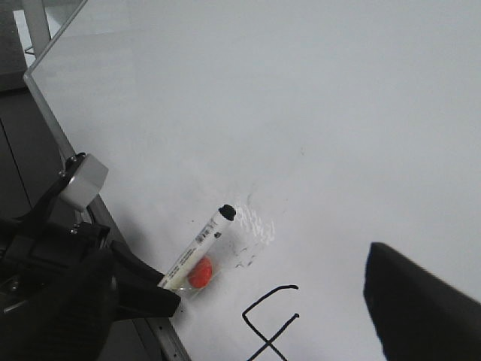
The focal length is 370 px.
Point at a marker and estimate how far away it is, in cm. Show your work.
Location: (222, 217)
Edge pixels: (166, 288), (231, 207)
Apparent span = sqrt((231 - 166)**2 + (288 - 207)**2) = 104 px
Actual span ~ 9.4 cm
Distance = focal length * actual span / apparent span = 370 * 9.4 / 104 = 33.4 cm
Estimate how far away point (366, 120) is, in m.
0.336
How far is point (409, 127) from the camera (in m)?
0.313
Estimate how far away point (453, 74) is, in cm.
30.7
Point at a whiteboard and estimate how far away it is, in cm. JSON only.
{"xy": [323, 116], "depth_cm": 36.3}
